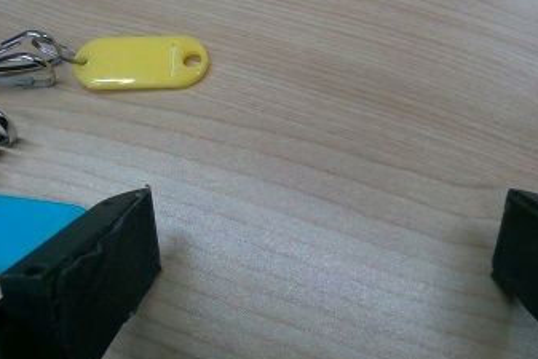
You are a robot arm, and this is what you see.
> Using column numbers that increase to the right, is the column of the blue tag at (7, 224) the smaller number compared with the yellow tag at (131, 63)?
Yes.
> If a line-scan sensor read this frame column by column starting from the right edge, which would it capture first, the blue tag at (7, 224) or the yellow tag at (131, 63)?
The yellow tag.
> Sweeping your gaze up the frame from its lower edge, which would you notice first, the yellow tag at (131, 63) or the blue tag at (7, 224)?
The blue tag.
